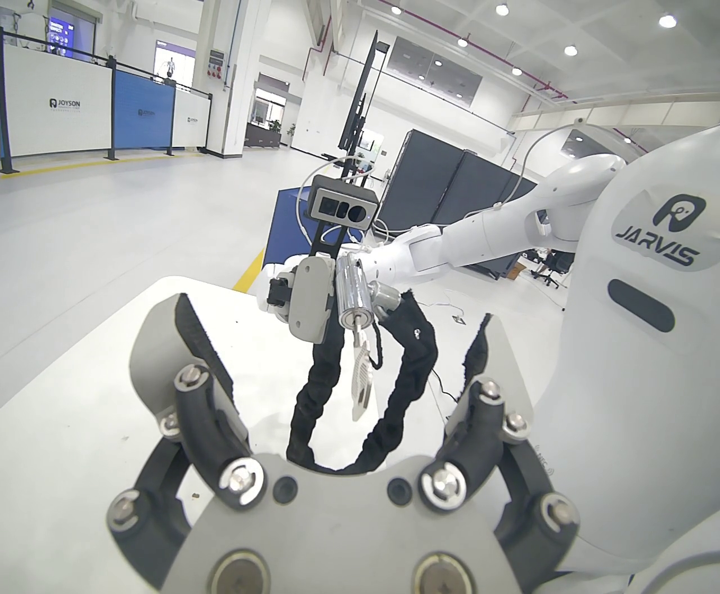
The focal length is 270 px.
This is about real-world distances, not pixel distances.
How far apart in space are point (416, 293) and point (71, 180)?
3.734 m

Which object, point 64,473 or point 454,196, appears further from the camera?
point 454,196

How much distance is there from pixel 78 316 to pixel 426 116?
290.24 inches

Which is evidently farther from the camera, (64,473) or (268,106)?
(268,106)

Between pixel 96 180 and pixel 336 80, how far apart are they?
5.645m

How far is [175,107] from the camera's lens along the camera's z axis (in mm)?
4135

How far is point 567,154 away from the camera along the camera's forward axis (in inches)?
230.08

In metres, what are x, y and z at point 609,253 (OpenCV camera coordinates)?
(0.256, -0.046, 0.244)

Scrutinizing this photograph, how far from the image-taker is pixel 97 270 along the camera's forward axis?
1.566 meters

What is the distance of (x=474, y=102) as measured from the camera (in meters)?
6.083

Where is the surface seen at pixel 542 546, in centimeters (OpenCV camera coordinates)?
(4.4, 5.4, 5.4)

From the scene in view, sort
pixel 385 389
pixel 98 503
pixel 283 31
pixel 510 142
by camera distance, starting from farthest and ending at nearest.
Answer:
1. pixel 510 142
2. pixel 283 31
3. pixel 385 389
4. pixel 98 503

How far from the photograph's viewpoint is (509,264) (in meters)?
4.343

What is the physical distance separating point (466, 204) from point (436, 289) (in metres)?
1.545

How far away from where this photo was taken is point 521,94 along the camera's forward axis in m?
5.965

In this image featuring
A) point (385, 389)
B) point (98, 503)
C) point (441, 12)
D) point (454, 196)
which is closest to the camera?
point (98, 503)

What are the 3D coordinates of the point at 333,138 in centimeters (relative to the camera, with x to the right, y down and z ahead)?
(-25.2, -403.5, 660.1)

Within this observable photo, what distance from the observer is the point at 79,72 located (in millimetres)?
2538

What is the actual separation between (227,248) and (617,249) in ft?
8.210

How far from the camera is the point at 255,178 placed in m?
4.879

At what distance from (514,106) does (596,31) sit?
10.110 feet

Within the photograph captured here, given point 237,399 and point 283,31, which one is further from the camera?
point 283,31

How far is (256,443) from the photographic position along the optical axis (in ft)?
1.405
